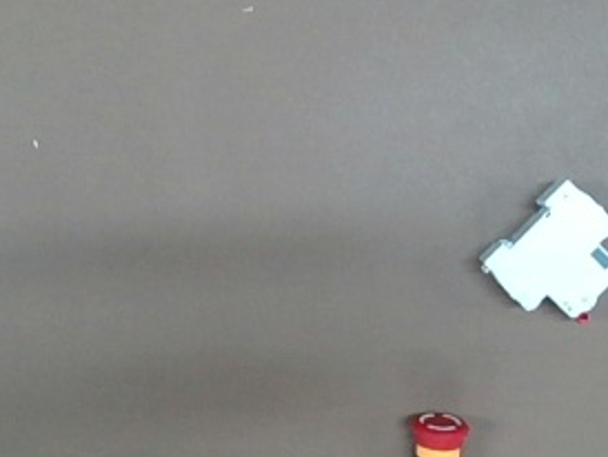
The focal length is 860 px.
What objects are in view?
A white circuit breaker-like module and a red-capped push button.
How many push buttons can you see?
There is one push button.
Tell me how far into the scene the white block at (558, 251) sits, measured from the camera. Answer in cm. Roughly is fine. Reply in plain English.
The camera is separated from the white block at (558, 251) by 52 centimeters.
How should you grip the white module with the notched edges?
Grip its body firmly across opposite sides, avoiding the small red part.
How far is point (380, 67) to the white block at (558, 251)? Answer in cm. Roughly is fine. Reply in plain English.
Point (380, 67) and the white block at (558, 251) are 16 centimeters apart.
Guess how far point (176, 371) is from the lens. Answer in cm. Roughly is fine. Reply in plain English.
Point (176, 371) sits 59 centimeters from the camera.
